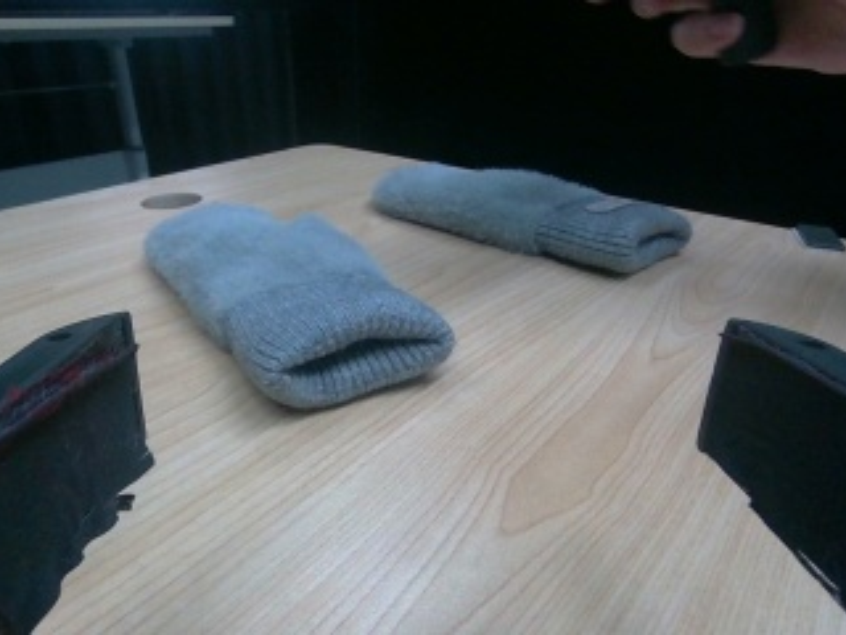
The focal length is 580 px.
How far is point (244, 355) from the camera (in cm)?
21.6
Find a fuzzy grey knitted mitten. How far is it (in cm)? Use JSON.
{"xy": [522, 210], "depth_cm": 36.5}
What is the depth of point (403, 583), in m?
0.15
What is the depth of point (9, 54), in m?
1.36
